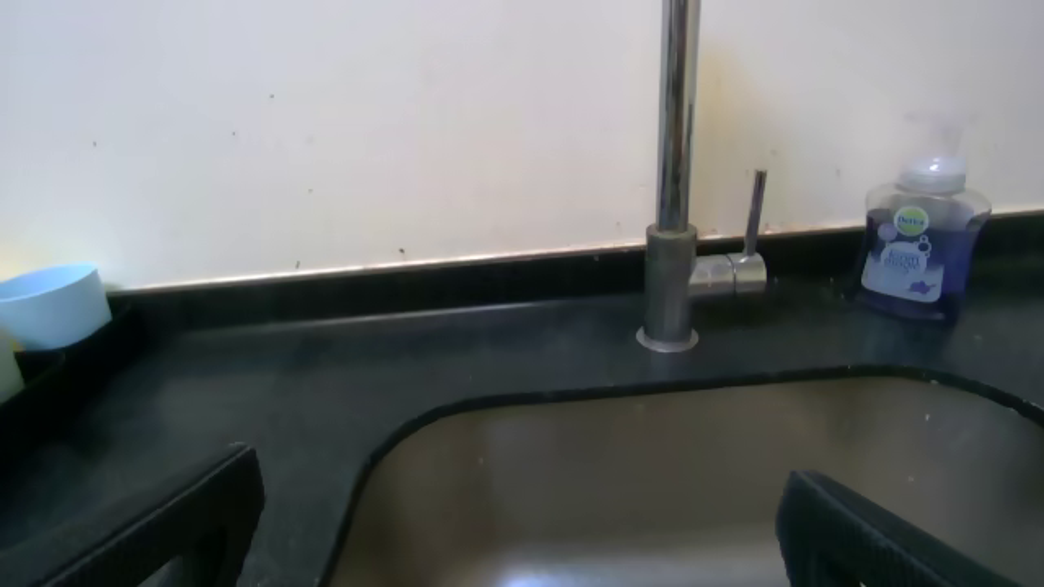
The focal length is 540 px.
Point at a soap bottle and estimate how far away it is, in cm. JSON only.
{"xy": [925, 212], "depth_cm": 40.4}
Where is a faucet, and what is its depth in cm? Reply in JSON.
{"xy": [687, 278], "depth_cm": 39.5}
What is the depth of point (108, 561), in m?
0.063
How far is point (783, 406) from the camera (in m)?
0.376
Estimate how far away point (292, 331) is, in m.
0.506
